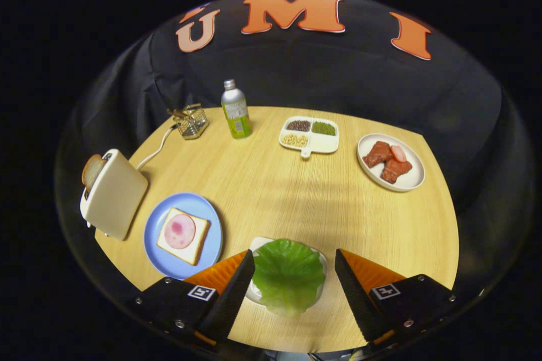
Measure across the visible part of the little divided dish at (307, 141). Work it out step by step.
Actual span: about 15.8 cm
Edge pixels: (279, 134), (339, 141)
Span in the image = sqrt((339 - 279)^2 + (141 - 134)^2) = 60 px
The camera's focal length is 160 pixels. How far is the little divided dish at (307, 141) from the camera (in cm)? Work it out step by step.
Depth = focal length * actual span / span in the image = 160 * 15.8 / 60 = 42.1 cm
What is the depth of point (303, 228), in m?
0.288
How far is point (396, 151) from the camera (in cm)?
34.2
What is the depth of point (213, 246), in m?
0.251
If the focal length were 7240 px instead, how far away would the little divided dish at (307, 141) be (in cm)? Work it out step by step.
Depth = focal length * actual span / span in the image = 7240 * 15.8 / 60 = 1906.5 cm
